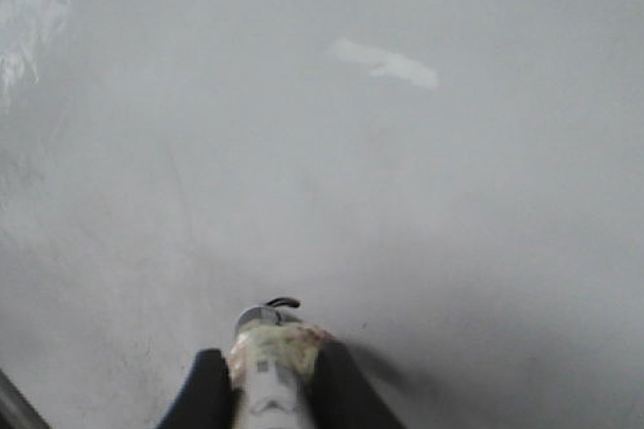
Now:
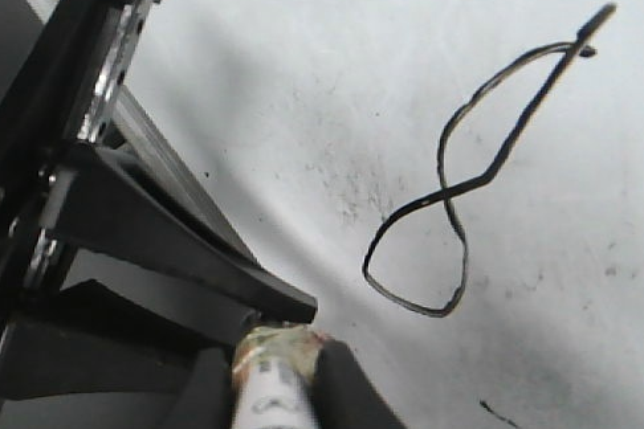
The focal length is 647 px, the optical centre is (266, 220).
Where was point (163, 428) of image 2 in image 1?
on the gripper
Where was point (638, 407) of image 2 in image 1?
out of view
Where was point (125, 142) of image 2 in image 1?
[5, 421]
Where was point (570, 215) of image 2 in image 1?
hidden
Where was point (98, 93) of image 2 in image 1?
moved
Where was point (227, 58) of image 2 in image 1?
[70, 334]
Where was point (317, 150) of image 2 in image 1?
[149, 405]
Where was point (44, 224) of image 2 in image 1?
out of view
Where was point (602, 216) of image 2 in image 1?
hidden
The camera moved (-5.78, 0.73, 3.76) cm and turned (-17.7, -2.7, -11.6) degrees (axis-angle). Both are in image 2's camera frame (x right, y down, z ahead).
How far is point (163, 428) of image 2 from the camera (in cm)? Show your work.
Match in image 1: it moves with the camera, so can't triangulate
Estimated depth ≈ 8.6 cm
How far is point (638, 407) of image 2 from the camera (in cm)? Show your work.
Match in image 1: out of view, so can't triangulate
Estimated depth ≈ 16.6 cm
